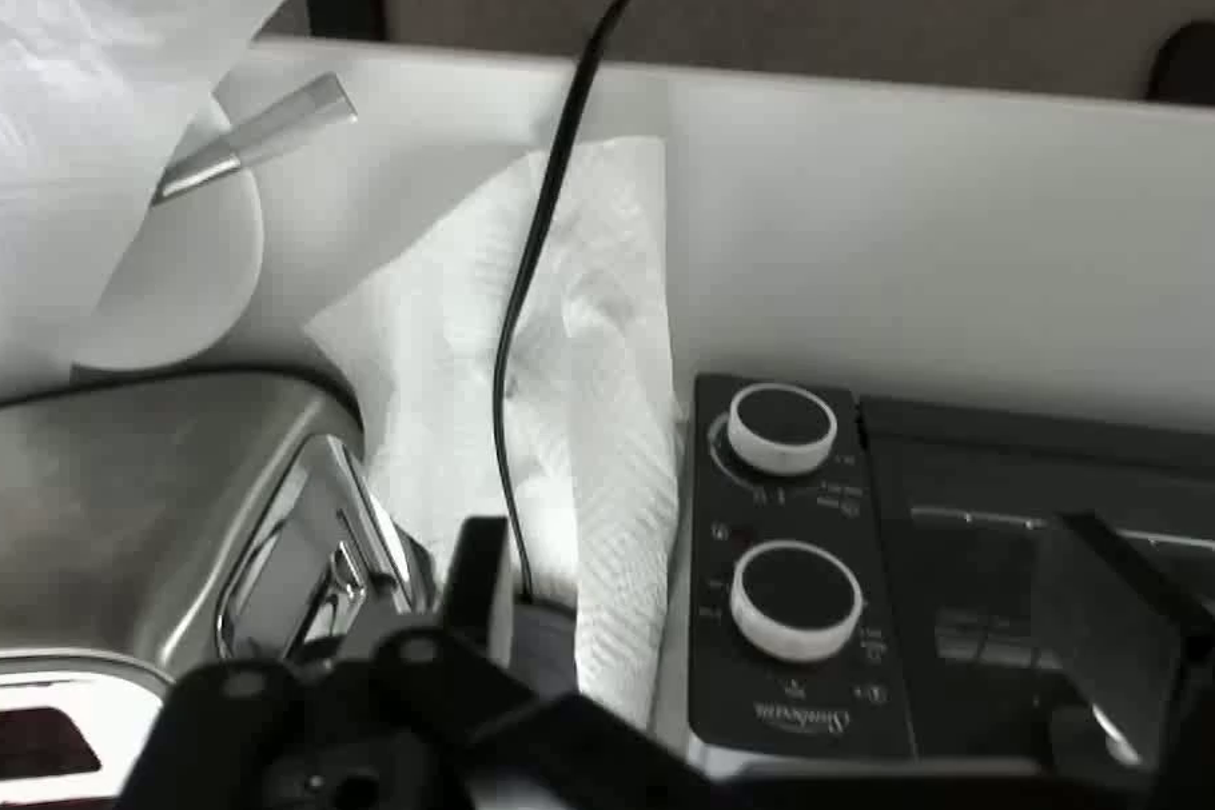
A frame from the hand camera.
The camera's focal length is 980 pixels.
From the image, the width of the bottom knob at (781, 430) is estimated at 42 millimetres.
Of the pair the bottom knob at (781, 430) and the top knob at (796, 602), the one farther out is the bottom knob.
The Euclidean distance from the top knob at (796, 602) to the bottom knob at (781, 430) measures 87 millimetres.
